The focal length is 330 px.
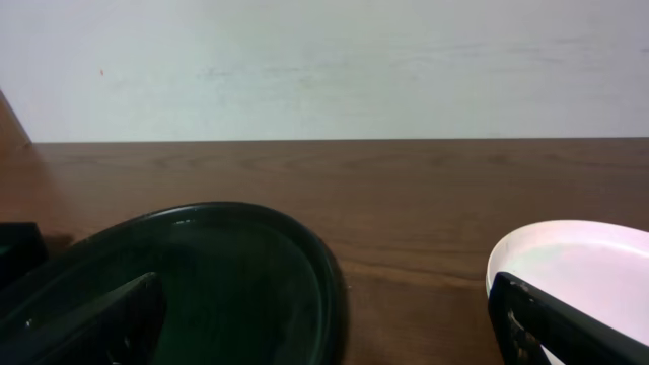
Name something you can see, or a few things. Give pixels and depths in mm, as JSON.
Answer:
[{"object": "white wall", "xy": [325, 61], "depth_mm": 557}]

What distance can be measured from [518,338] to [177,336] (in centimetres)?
29.1

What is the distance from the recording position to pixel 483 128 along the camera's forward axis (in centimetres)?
54.1

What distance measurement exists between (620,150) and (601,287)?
0.300 meters

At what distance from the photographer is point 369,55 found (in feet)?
1.744

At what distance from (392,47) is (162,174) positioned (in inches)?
17.78

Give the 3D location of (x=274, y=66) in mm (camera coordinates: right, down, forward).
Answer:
(-84, -205, 586)

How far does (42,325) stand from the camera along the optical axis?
12.59 inches

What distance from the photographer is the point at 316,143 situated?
61.4cm

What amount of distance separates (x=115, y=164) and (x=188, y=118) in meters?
0.171

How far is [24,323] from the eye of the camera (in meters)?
0.326

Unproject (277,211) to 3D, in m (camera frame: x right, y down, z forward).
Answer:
(-0.056, 0.039, 0.420)

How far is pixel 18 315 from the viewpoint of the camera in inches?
13.13

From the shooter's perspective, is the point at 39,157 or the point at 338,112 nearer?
the point at 338,112

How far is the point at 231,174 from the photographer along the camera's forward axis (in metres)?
0.554

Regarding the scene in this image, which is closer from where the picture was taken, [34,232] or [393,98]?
[34,232]

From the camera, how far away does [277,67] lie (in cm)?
58.6
